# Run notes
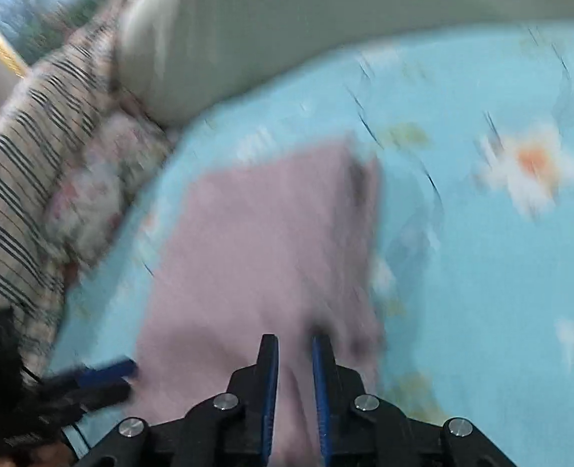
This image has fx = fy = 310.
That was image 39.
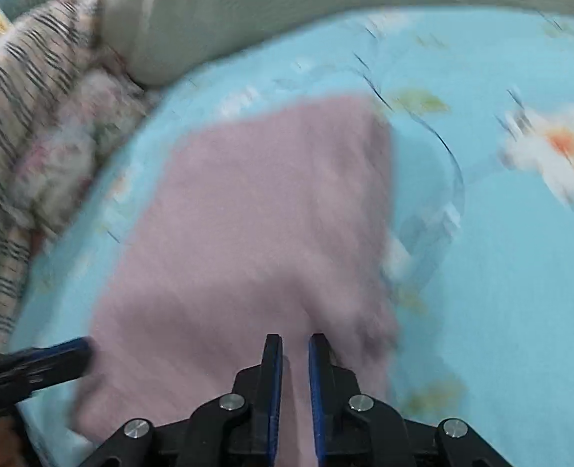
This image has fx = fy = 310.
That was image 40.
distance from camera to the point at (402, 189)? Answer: 8.4 inches.
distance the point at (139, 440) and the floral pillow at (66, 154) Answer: 26.2 inches.
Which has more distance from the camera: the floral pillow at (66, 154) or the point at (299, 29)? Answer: The floral pillow at (66, 154).
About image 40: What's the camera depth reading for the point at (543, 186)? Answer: 6.0 inches.
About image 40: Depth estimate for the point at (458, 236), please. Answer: 6.7 inches.
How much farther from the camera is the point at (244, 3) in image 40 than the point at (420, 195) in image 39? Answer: 5.8 inches.
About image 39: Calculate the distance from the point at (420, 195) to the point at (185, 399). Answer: 10.2 inches.
